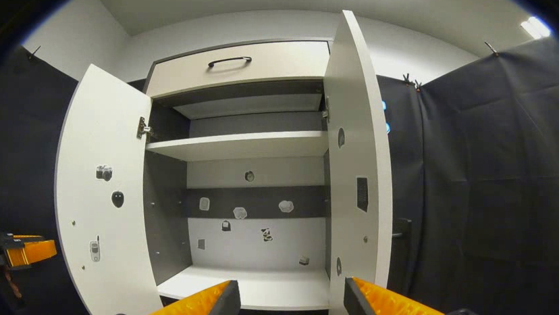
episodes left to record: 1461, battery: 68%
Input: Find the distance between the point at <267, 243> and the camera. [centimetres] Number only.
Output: 70.8
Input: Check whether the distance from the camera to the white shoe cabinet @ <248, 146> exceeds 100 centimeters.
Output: No.
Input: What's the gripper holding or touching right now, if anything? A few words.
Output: nothing that I can see
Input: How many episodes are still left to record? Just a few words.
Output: 1461 episodes
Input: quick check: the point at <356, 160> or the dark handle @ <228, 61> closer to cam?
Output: point at <356, 160>
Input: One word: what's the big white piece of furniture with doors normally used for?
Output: Storage
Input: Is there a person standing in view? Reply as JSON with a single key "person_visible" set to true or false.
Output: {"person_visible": false}
